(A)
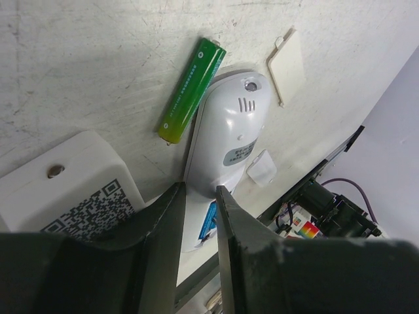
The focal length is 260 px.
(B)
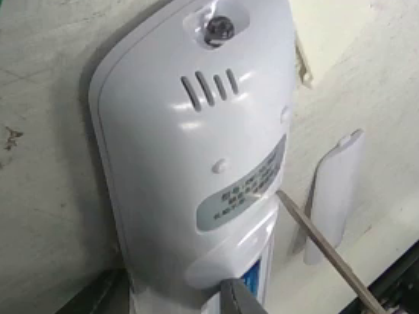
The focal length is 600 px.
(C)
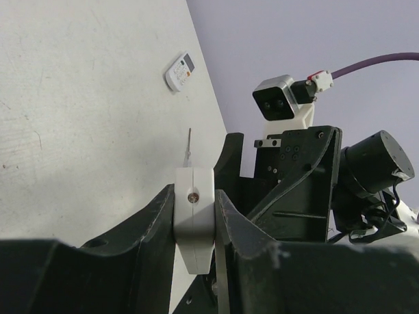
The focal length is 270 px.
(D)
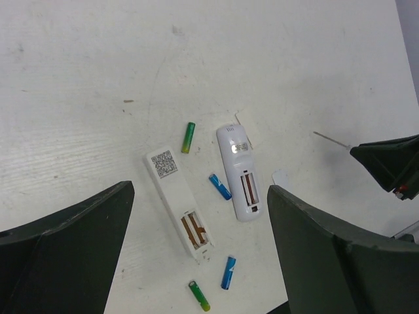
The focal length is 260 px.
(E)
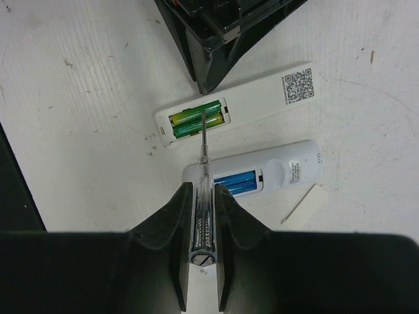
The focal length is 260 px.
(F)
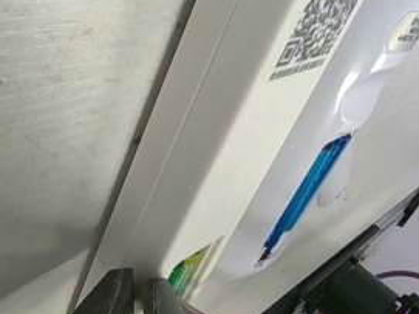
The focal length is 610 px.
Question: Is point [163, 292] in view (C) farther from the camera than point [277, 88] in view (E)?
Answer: Nope

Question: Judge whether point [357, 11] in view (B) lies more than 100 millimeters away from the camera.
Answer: Yep

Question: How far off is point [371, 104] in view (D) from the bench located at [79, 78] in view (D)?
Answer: Approximately 572 millimeters

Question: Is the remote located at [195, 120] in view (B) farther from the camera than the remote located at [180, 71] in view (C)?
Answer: Nope

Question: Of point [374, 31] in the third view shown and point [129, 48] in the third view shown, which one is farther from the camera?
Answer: Point [374, 31] in the third view shown

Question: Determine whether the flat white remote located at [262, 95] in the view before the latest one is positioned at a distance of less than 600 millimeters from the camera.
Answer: Yep

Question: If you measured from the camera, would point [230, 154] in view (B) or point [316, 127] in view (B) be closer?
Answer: Point [230, 154] in view (B)

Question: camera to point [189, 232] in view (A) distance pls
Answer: Approximately 175 millimeters

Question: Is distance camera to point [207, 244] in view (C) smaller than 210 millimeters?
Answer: Yep

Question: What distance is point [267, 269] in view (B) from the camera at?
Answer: Approximately 174 millimeters

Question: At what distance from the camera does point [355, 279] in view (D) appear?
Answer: Approximately 60 millimeters

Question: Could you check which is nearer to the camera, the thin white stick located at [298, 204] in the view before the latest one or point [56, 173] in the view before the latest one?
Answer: Point [56, 173] in the view before the latest one

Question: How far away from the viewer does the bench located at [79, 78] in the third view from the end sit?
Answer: Approximately 304 millimeters

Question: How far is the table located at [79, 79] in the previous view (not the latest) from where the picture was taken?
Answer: Approximately 211 millimeters

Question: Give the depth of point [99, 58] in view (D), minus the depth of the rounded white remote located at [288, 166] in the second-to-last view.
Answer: 64 millimeters

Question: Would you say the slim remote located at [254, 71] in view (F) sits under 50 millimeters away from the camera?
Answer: Nope

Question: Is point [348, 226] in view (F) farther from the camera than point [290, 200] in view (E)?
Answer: Yep

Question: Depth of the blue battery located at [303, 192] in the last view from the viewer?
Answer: Approximately 206 millimeters

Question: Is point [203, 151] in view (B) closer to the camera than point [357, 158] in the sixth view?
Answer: Yep

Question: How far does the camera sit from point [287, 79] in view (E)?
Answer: Approximately 244 millimeters

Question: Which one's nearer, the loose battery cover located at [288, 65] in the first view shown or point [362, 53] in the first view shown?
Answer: The loose battery cover located at [288, 65] in the first view shown

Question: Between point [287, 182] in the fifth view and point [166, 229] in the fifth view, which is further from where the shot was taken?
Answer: Point [287, 182] in the fifth view

